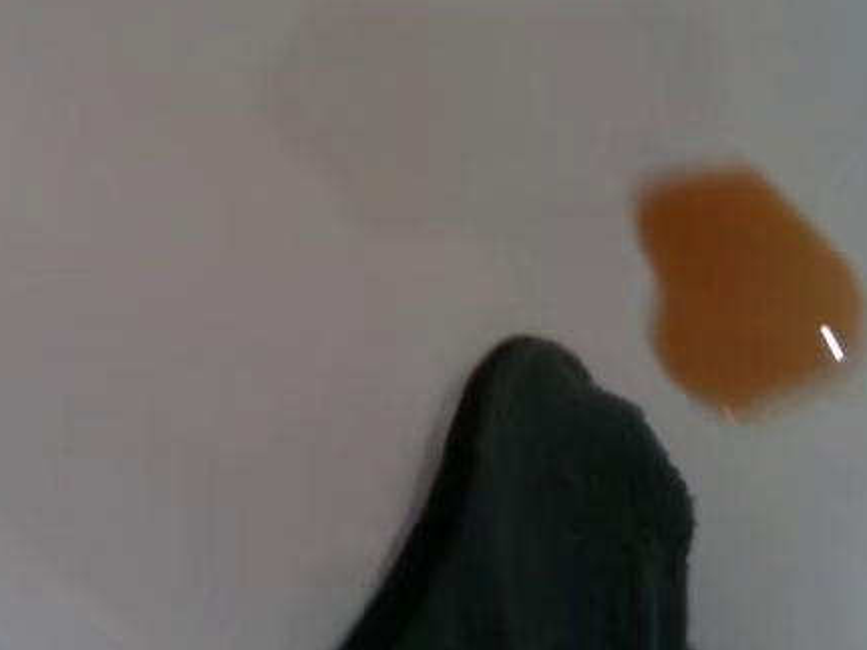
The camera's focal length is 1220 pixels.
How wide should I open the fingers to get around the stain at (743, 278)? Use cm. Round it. 4 centimeters
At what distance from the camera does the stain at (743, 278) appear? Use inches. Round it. 10 inches
